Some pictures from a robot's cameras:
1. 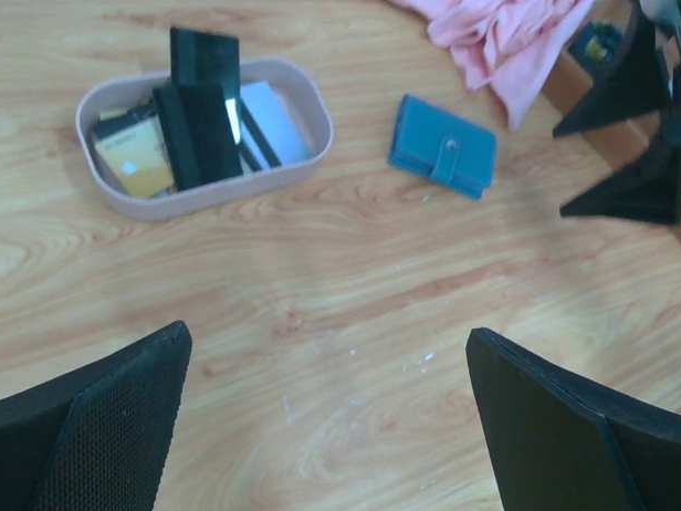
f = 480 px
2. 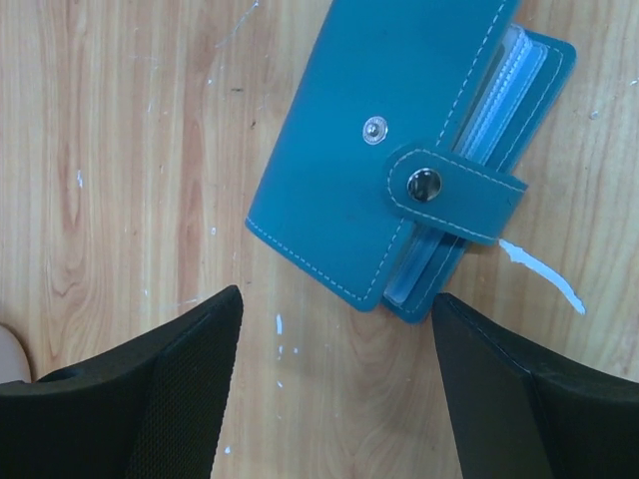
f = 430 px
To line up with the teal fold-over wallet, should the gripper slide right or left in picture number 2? right
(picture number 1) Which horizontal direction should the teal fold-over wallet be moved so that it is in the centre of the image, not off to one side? left
